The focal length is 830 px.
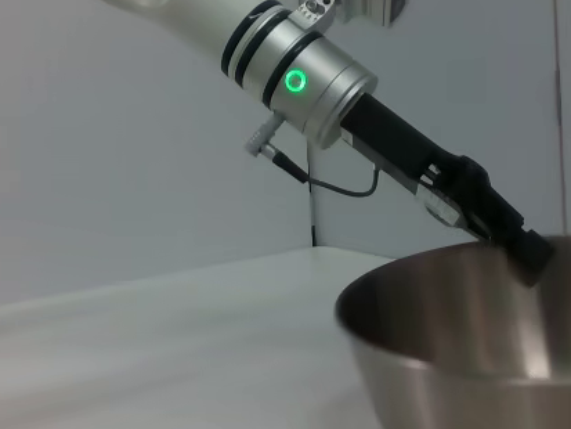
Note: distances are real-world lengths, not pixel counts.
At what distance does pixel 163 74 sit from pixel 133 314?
289 millimetres

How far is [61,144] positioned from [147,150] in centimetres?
9.7

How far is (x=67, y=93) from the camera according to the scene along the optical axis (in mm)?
885

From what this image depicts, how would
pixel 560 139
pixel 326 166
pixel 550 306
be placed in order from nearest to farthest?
pixel 550 306 → pixel 560 139 → pixel 326 166

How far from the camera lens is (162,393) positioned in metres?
0.59

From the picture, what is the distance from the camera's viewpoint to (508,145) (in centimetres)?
79.8

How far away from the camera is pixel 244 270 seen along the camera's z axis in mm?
971

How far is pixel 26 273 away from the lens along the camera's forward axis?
88.3 centimetres

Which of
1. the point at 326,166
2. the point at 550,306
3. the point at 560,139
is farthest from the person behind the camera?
the point at 326,166

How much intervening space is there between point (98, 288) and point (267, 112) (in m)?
0.29

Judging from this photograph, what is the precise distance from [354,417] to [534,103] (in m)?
0.38

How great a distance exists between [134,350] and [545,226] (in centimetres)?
38.6

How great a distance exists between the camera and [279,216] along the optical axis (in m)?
1.05

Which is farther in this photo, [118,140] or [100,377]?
[118,140]

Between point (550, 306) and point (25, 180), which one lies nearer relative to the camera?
point (550, 306)

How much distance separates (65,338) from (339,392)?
0.948 ft

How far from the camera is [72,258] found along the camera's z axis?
35.74 inches

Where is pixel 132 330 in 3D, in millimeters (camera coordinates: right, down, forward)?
(-137, 103, 756)

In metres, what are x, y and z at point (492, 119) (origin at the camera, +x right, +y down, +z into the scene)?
(0.201, -0.092, 0.807)

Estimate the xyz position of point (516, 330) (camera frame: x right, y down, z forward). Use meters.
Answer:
(0.139, 0.070, 0.510)

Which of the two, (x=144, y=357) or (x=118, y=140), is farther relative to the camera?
(x=118, y=140)

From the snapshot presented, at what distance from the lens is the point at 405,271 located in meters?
0.50

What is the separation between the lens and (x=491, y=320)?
1.677 feet
